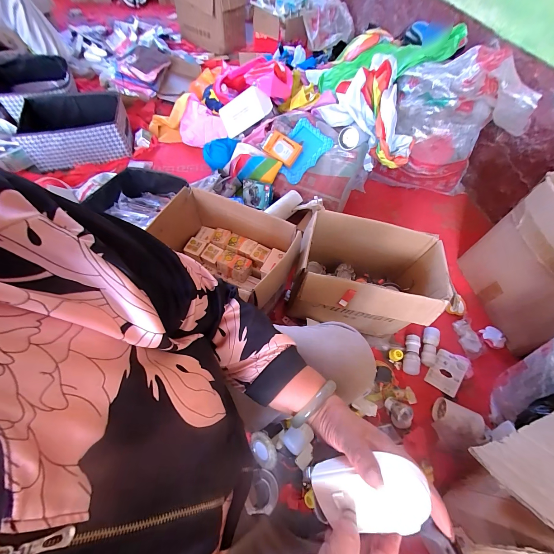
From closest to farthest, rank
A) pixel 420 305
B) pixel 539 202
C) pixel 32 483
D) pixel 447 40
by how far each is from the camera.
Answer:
pixel 32 483
pixel 420 305
pixel 539 202
pixel 447 40

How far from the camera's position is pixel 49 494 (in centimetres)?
14.2

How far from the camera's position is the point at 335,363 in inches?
14.88

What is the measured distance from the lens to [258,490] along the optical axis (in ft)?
2.187

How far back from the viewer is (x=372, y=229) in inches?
28.68

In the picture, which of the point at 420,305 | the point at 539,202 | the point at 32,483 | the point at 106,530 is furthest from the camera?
the point at 539,202

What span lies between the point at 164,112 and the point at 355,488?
6.766ft

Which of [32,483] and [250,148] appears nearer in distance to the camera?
[32,483]

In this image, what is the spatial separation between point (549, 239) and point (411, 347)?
471 mm

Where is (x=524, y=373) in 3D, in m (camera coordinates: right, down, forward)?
(0.667, 0.258, 0.687)

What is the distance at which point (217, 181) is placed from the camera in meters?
1.080

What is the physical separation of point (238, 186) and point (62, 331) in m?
1.042

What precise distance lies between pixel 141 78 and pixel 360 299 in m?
1.954

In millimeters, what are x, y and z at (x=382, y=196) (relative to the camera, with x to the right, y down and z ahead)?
(512, -389, 1236)

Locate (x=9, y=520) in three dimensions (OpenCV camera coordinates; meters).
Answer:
(-0.127, 0.116, 0.126)

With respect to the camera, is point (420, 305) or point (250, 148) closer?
point (420, 305)

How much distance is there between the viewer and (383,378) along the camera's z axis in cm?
78.6

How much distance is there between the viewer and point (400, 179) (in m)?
1.172

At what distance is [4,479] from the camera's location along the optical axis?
0.408 ft

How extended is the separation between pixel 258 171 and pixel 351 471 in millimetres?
1032

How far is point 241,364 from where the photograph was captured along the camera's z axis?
33.3cm

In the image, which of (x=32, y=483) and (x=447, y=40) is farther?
(x=447, y=40)

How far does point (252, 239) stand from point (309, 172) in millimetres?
415
